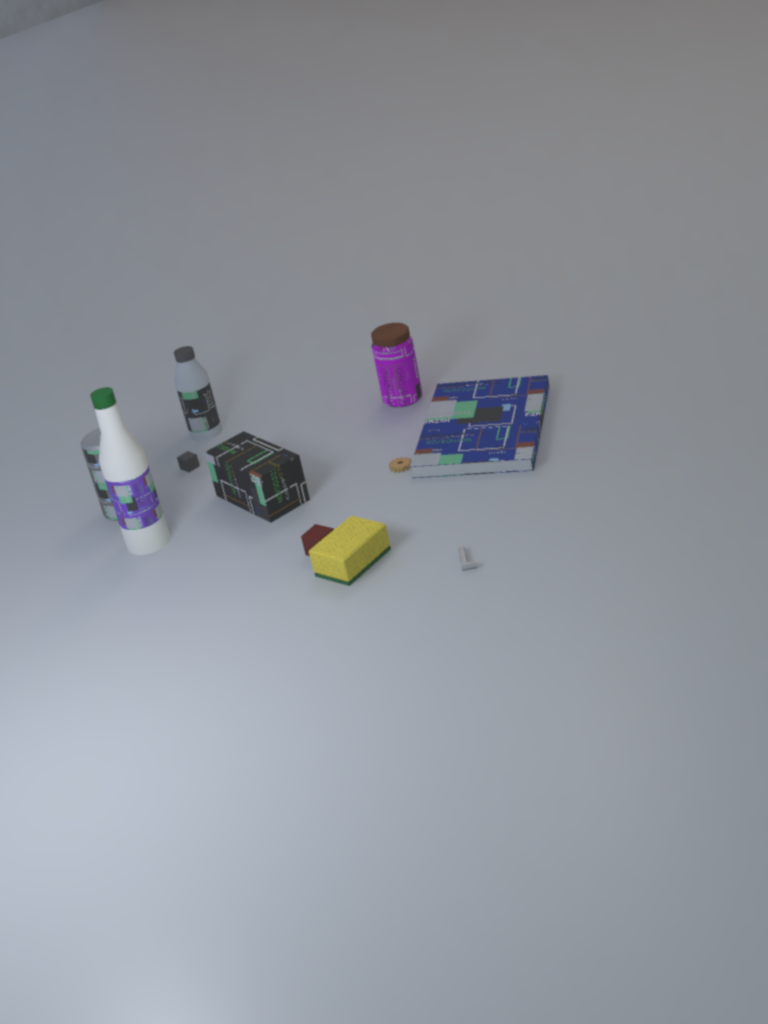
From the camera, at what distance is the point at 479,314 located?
2382 millimetres

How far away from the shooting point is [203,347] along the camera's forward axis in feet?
8.12

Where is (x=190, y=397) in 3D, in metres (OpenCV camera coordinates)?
(-0.291, -0.172, 2.126)

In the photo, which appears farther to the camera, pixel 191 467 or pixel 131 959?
pixel 191 467

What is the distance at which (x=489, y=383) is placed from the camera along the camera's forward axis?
2.11 meters

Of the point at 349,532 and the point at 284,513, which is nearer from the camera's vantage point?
the point at 349,532

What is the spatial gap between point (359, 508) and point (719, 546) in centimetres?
49.0

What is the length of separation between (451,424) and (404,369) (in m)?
0.14

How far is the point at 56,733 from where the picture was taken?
1.60 metres

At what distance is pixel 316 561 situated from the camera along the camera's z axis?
1761 millimetres

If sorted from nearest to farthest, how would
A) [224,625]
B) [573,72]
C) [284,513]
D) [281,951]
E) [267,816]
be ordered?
[281,951]
[267,816]
[224,625]
[284,513]
[573,72]

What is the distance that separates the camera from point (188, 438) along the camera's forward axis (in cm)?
218.0

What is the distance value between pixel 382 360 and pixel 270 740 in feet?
2.47

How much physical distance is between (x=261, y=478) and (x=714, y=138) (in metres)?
1.53

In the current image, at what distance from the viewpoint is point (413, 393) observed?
2127 millimetres

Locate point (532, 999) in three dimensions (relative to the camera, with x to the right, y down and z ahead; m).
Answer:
(0.123, 0.404, 1.171)

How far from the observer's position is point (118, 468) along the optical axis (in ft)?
6.02
